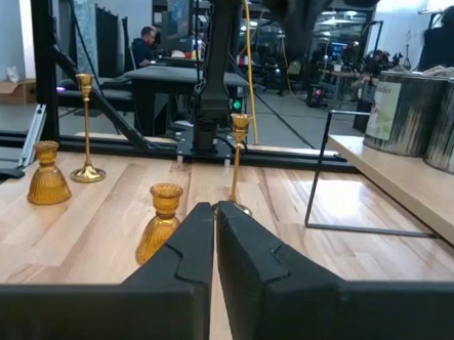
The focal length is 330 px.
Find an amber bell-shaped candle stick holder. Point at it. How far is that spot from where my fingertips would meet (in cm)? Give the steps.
Where the fingertips would meet: pixel (216, 215), depth ≈ 10.9 cm
Amber bell-shaped candle stick holder: pixel (48, 193), depth ≈ 53.0 cm
Ahead = object depth − fingertip depth = 53.0 − 10.9 = 42.1 cm
Right of the fingertips ≈ -22.7 cm
Down from the fingertips ≈ 3.6 cm
Total distance = √(ahead² + right² + down²) = √(42.1² + (-22.7)² + 3.6²) = 48.0 cm
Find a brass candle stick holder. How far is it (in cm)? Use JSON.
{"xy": [242, 120], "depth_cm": 47.5}
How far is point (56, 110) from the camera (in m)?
0.763
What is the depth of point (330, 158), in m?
0.801
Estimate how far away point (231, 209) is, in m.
0.098
